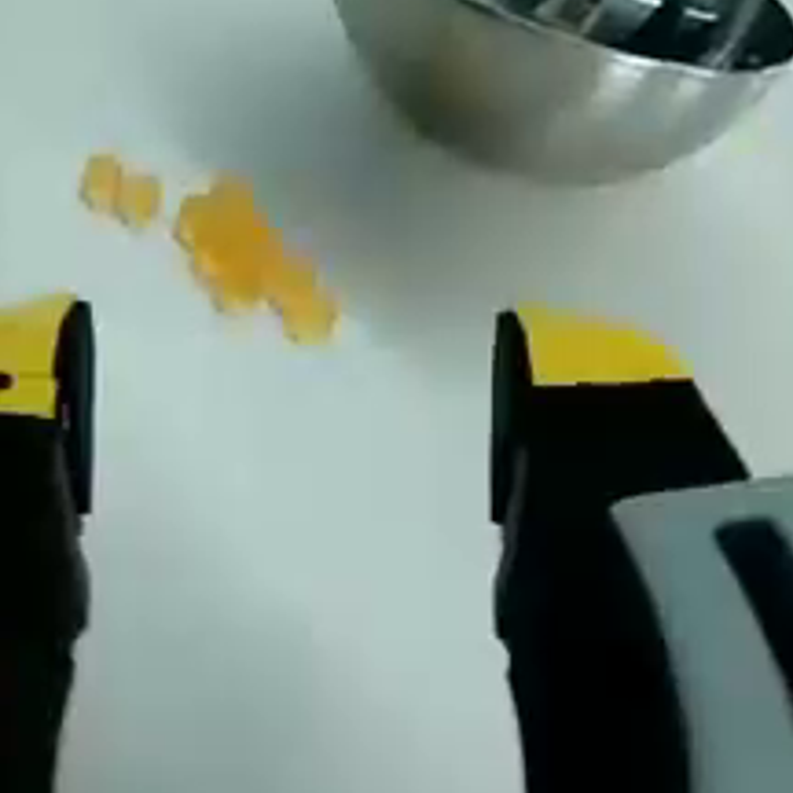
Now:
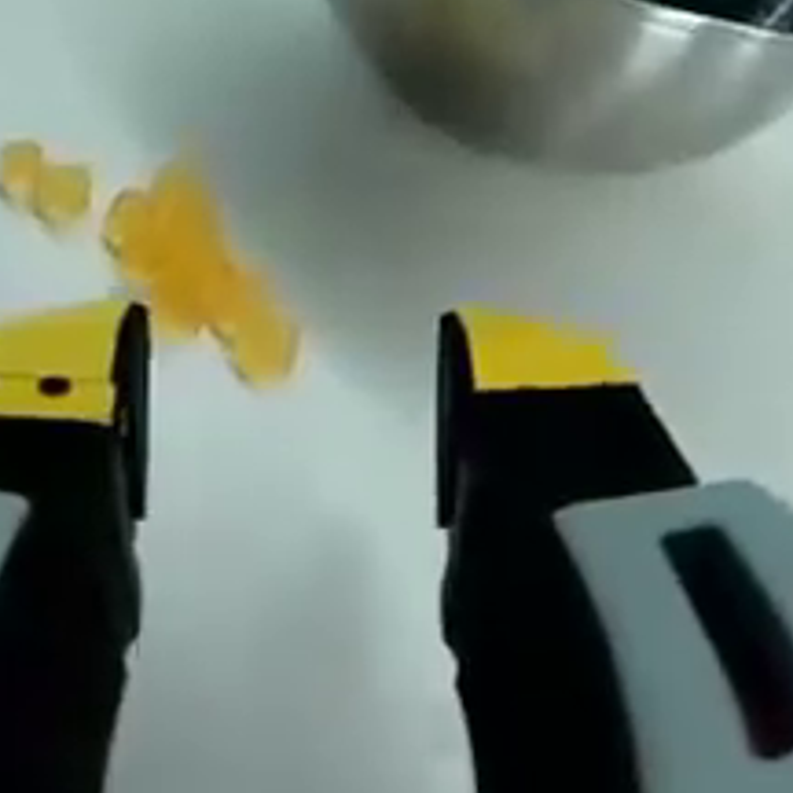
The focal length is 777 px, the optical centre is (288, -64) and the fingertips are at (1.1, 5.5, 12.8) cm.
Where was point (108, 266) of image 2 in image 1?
[182, 261]
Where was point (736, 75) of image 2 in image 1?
[678, 108]
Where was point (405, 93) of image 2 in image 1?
[410, 115]
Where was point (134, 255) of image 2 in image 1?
[203, 252]
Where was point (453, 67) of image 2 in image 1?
[450, 97]
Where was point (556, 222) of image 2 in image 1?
[532, 224]
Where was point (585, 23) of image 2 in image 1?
[558, 65]
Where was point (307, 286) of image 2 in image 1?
[342, 283]
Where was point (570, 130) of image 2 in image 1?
[544, 149]
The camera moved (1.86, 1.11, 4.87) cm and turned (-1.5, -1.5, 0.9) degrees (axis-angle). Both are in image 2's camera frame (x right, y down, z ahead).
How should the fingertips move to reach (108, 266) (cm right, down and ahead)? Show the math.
Same point in image 1: (182, 261)
Lens distortion: too large to triangulate
Depth by eye ≈ 17.6 cm
Right of the camera ≈ -4.5 cm
Down from the camera ≈ 8.2 cm
From the fingertips = (right, down, depth) − fingertips = (-4.5, 8.2, 17.6) − (1.1, 5.5, 12.8) = (-5.6, 2.7, 4.8) cm
Between the fingers? no
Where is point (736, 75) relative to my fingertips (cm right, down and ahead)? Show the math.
Same point in image 1: (678, 108)
Lens distortion: too large to triangulate
Depth by eye ≈ 15.8 cm
Right of the camera ≈ 10.5 cm
Down from the camera ≈ 3.3 cm
From the fingertips = (right, down, depth) − fingertips = (10.5, 3.3, 15.8) − (1.1, 5.5, 12.8) = (9.4, -2.2, 3.0) cm
Between the fingers? no
